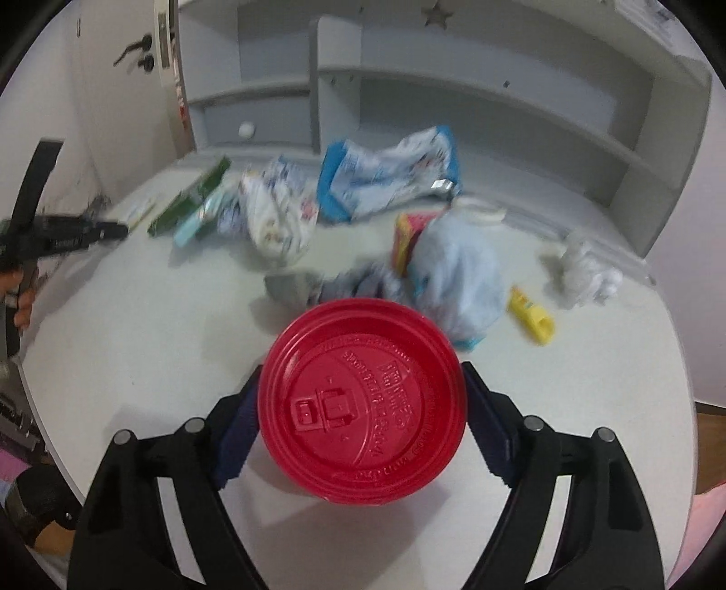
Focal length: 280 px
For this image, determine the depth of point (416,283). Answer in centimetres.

~15.6 centimeters

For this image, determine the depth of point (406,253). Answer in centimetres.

~17.8 centimeters

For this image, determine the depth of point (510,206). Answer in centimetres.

~27.8 centimeters

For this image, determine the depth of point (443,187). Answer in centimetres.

~23.9 centimeters

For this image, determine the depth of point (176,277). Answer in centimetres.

~19.1 centimeters

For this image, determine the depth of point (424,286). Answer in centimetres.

~15.0 centimeters

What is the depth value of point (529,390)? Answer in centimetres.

~14.5 centimeters

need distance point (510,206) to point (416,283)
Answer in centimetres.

~20.8 centimeters

